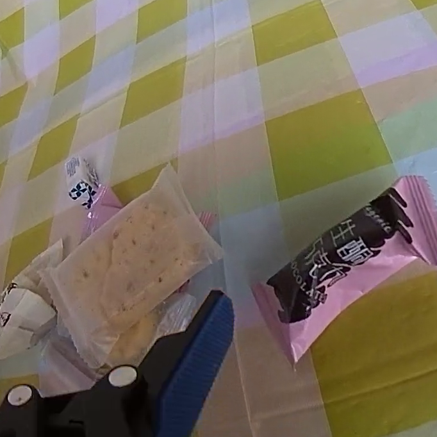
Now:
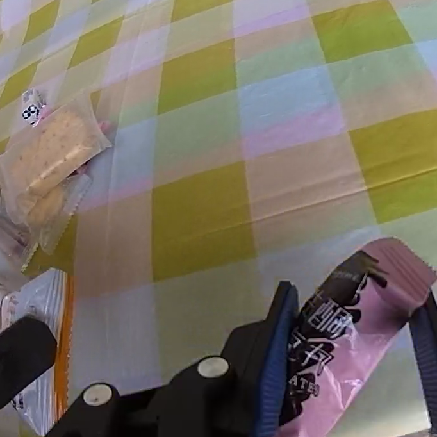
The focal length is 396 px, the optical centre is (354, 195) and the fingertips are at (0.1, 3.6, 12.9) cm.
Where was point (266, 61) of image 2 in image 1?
[419, 121]
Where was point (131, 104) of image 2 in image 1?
[232, 182]
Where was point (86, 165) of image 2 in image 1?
[189, 282]
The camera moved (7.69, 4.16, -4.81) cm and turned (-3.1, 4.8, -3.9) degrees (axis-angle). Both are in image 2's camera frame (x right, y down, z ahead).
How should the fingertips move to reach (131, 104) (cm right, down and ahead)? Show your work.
Match in image 1: (232, 182)
Lens distortion: too large to triangulate
Depth by eye ≈ 24.1 cm
Right of the camera ≈ -15.7 cm
Down from the camera ≈ -6.4 cm
Offset = (right, down, depth) - fingertips = (-15.7, -6.4, 24.1) - (0.1, 3.6, 12.9) = (-15.8, -10.0, 11.2) cm
Would the fingertips close on that exact spot? no
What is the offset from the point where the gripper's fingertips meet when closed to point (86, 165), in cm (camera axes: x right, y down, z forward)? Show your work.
Match in image 1: (189, 282)
Lens distortion: too large to triangulate
Depth by eye ≈ 20.9 cm
Right of the camera ≈ -17.0 cm
Down from the camera ≈ -1.9 cm
Offset = (right, down, depth) - fingertips = (-17.0, -1.9, 20.9) - (0.1, 3.6, 12.9) = (-17.1, -5.5, 8.0) cm
Would the fingertips close on that exact spot? no
